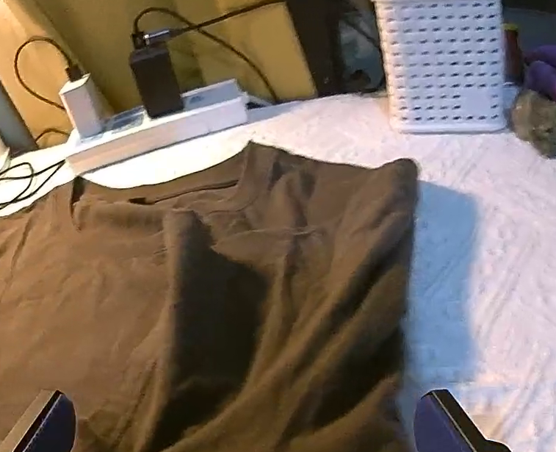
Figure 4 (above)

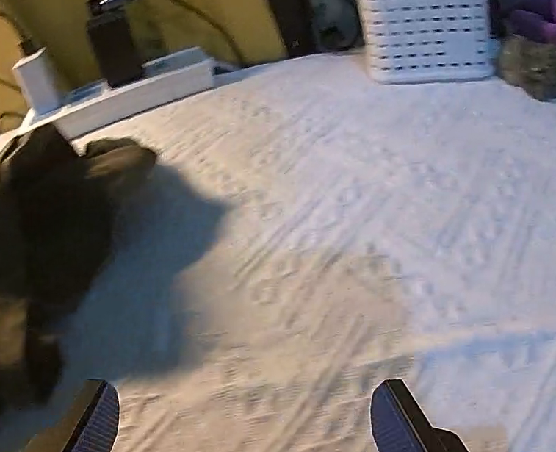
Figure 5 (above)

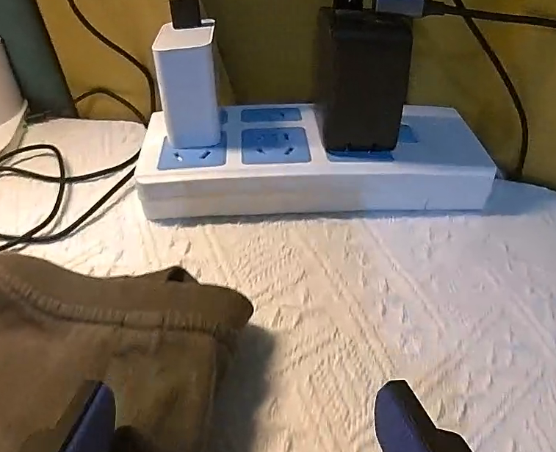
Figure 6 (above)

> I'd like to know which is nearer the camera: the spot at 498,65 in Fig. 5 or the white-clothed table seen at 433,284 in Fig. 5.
the white-clothed table seen at 433,284 in Fig. 5
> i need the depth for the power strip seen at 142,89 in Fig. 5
~38.0 cm
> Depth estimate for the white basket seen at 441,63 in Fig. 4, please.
~31.4 cm
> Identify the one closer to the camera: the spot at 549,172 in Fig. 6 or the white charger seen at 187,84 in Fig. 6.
the white charger seen at 187,84 in Fig. 6
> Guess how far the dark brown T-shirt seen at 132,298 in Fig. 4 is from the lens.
~25.9 cm
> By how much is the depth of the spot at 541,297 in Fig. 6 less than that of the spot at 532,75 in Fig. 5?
8.0 cm
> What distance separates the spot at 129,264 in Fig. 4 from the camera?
~28.4 cm
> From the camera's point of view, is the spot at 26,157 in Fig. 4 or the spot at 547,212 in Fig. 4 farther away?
the spot at 26,157 in Fig. 4
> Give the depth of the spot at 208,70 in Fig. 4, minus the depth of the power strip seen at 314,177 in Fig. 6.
24.6 cm
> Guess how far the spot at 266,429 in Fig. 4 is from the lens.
~16.2 cm
